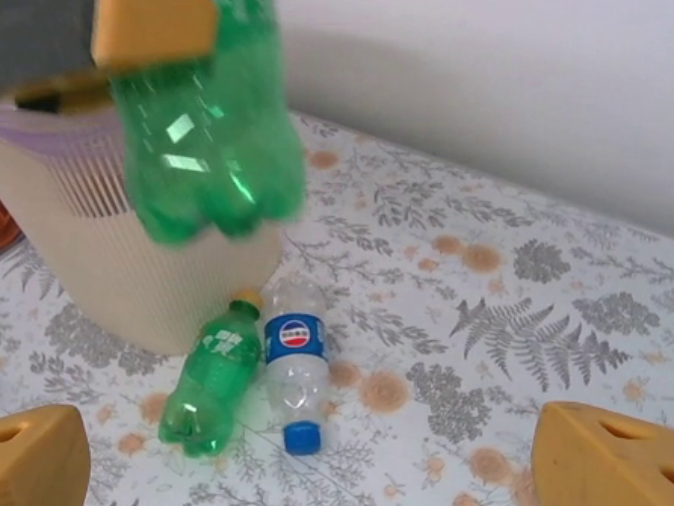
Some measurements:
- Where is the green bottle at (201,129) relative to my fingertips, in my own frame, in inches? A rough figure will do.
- 1 inch to the left, then 1 inch up, then 4 inches forward.
